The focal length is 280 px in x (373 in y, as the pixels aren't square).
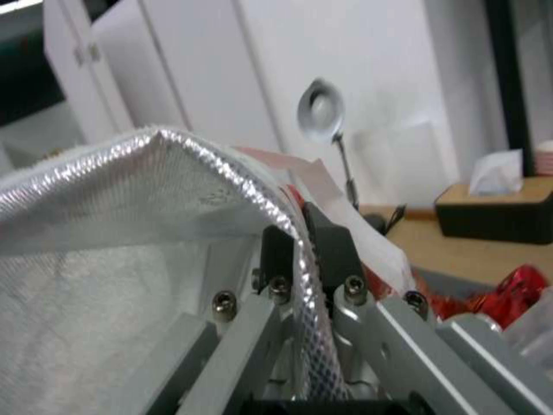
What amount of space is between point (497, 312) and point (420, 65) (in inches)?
18.91

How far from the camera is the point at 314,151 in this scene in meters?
1.255

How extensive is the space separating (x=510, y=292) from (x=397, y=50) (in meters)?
0.519

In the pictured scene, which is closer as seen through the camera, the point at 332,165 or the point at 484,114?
the point at 484,114

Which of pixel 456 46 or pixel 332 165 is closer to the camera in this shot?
pixel 456 46

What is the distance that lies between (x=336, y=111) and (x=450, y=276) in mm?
386

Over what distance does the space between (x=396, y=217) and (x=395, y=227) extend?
1.35 inches

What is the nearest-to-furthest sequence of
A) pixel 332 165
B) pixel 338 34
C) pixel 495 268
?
pixel 495 268, pixel 338 34, pixel 332 165

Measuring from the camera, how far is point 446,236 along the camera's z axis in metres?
0.728

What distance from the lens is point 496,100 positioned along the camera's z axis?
0.743m

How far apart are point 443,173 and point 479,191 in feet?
0.399

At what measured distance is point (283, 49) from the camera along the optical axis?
1.149 m

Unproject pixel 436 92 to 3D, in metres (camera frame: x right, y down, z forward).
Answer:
(0.408, -0.224, 0.704)

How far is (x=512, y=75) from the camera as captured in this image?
2.099 ft

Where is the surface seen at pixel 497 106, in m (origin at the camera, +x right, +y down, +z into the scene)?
(0.599, -0.210, 0.746)

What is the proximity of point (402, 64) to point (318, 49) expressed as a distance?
0.331 meters

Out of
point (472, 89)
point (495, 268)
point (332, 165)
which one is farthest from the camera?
point (332, 165)

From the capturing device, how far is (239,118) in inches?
52.20

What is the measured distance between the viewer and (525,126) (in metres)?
0.662

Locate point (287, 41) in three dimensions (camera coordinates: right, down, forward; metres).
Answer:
(0.047, -0.502, 1.106)

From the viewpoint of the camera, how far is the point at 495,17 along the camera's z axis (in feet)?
2.049

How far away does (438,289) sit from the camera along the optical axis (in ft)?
1.992

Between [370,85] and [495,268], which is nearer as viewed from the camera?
[495,268]
